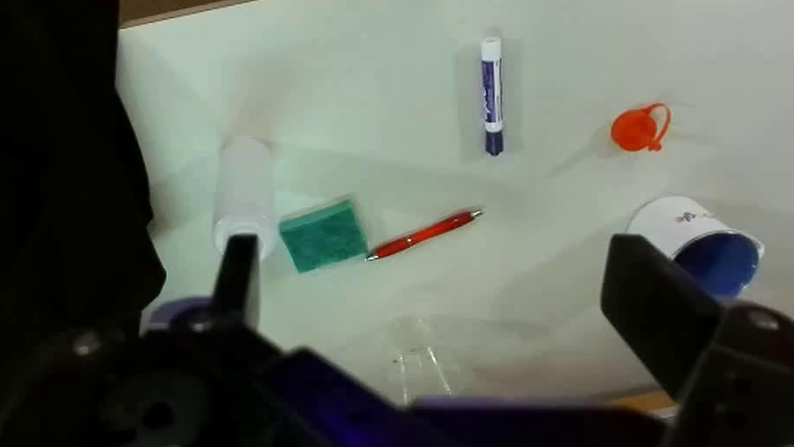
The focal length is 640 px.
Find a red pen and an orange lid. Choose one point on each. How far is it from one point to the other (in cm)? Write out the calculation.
Red pen: pixel (422, 235), depth ≈ 69.7 cm
Orange lid: pixel (634, 131), depth ≈ 64.1 cm
Gap across the image ≈ 22.9 cm
Depth gap = 69.7 - 64.1 = 5.6 cm
Distance = sqrt(gap across the image^2 + depth gap^2) = sqrt(22.9^2 + 5.6^2) = 23.6 cm
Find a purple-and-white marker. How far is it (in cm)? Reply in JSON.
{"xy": [491, 96], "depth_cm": 61.8}
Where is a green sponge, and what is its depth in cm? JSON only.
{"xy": [323, 235], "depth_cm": 68.7}
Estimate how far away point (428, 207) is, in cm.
69.3
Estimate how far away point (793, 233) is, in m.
0.732
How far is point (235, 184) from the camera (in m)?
0.562
